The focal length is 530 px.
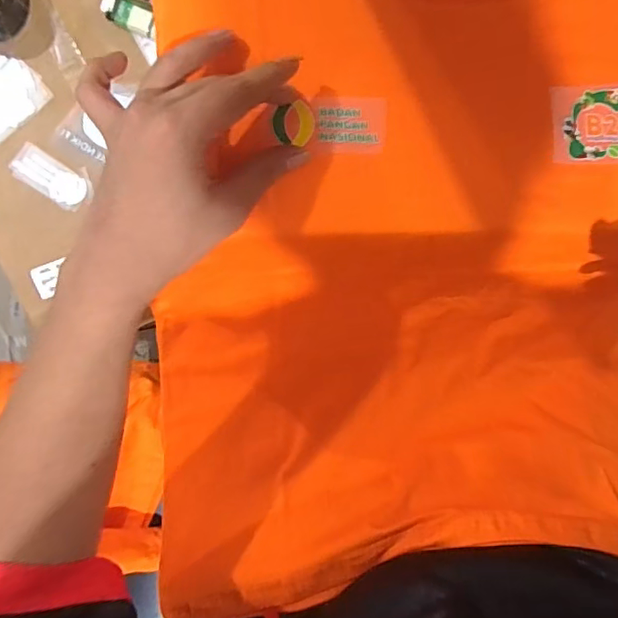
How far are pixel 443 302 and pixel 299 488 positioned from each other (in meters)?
0.196

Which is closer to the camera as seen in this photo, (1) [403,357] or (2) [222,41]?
(2) [222,41]

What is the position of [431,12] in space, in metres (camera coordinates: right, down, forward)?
(0.081, -0.191, 0.330)

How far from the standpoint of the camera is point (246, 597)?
41.4 cm

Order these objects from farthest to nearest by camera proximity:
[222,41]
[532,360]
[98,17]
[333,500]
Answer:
[98,17]
[532,360]
[333,500]
[222,41]

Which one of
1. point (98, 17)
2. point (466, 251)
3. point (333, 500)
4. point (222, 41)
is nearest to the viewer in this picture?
point (222, 41)

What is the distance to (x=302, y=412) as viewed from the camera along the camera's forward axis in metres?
0.472

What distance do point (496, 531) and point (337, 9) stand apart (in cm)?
38.8

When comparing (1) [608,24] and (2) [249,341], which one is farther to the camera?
(2) [249,341]

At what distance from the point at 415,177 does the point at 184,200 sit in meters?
0.150

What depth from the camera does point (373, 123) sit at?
1.110 feet

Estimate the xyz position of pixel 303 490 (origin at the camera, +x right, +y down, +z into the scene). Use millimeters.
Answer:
(-1, 150, 443)

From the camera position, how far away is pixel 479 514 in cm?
40.1

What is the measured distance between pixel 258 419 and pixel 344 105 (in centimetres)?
27.2

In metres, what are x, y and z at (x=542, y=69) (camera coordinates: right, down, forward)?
(0.155, -0.157, 0.328)

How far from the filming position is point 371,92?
337mm

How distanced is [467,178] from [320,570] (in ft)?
1.017

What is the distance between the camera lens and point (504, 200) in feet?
1.093

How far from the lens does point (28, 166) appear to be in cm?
59.3

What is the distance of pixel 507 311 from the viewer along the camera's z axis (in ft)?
1.418

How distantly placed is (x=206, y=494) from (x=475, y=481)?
0.225m

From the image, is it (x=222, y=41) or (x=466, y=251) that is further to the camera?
(x=466, y=251)

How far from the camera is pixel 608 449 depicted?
45.0 cm
